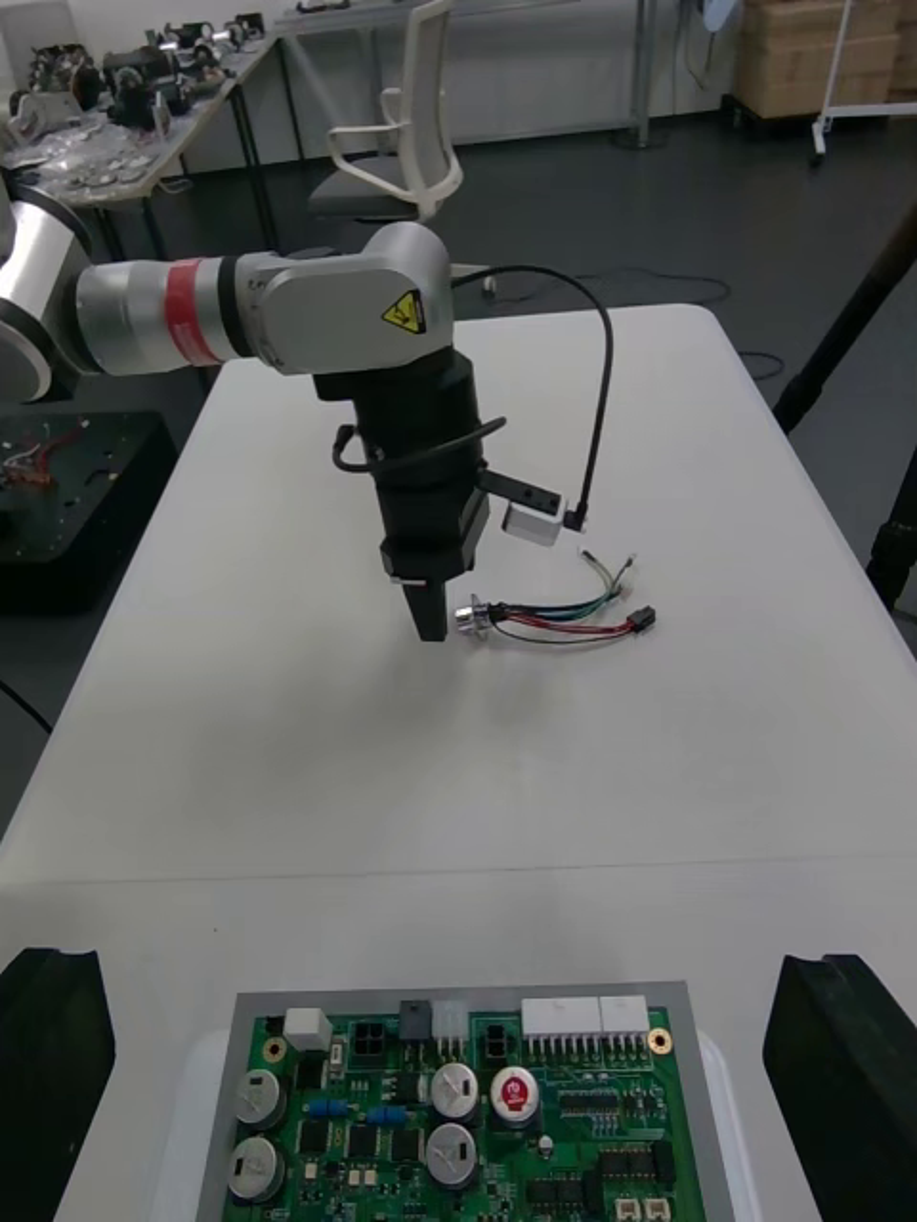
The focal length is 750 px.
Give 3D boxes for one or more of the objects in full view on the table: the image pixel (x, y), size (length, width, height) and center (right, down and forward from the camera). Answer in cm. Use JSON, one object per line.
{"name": "motor with colored wires", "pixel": [556, 625], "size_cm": [16.6, 6.6, 2.7], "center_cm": [8.5, -0.5, 66.7]}

